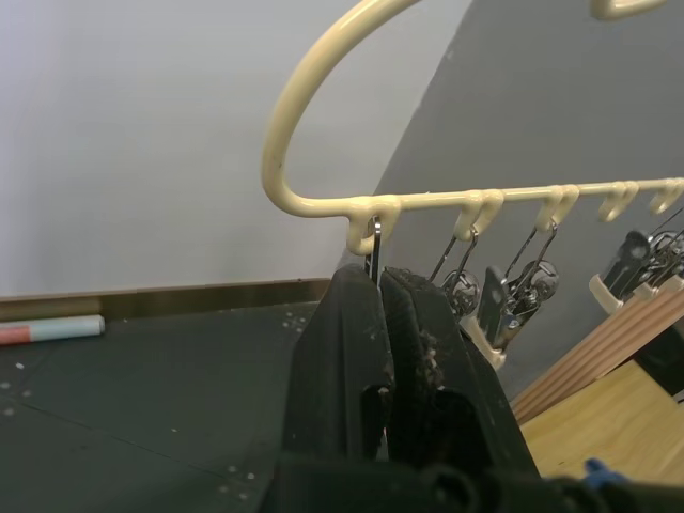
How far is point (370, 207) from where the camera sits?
0.353 ft

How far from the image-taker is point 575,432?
419 millimetres

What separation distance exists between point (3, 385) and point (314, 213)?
3.341 ft

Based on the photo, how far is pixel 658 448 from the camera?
435 millimetres

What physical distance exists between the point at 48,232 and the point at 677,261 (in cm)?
85.0

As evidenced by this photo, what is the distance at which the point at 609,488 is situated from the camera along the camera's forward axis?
54 millimetres

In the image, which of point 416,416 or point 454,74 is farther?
point 454,74

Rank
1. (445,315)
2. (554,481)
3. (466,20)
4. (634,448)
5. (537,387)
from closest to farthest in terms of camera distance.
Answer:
(554,481) → (445,315) → (634,448) → (537,387) → (466,20)

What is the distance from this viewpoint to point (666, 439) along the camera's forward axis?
449mm

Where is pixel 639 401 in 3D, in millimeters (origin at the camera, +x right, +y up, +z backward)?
(355, -172, -490)

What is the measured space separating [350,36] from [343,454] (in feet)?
0.26

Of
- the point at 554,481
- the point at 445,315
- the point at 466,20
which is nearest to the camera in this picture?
the point at 554,481

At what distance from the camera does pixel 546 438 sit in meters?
0.40

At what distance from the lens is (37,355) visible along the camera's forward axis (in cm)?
88.9

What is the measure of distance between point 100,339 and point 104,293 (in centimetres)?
19.3

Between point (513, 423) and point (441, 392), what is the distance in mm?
12

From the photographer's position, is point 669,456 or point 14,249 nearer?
point 669,456

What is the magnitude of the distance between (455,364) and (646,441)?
51.5 centimetres

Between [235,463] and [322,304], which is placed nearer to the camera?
[322,304]

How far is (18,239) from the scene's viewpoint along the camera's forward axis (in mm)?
701

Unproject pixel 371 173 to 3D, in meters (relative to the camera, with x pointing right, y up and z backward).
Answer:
(0.071, 0.194, -0.986)

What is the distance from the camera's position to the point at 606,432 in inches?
17.04

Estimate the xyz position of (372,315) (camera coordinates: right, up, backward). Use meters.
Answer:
(0.005, -0.010, -0.073)
